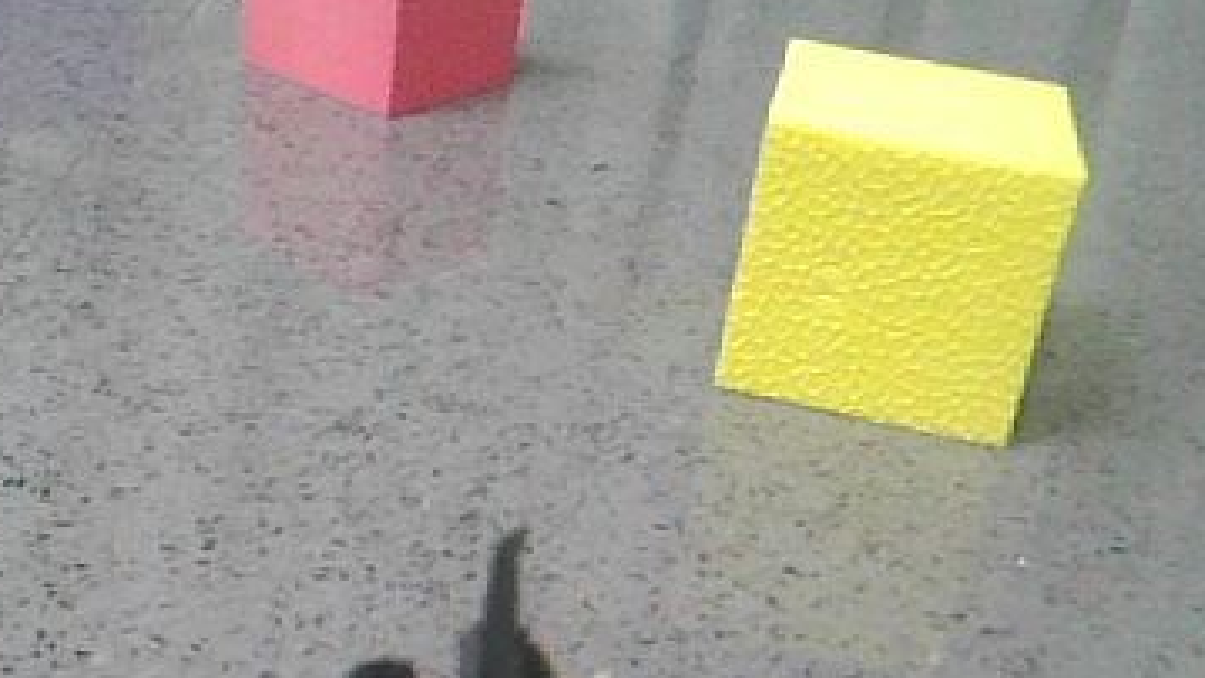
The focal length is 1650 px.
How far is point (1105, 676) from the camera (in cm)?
27.0
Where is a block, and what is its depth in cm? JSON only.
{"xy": [914, 182], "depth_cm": 31.8}
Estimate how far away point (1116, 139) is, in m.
0.526
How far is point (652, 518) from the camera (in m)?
0.300
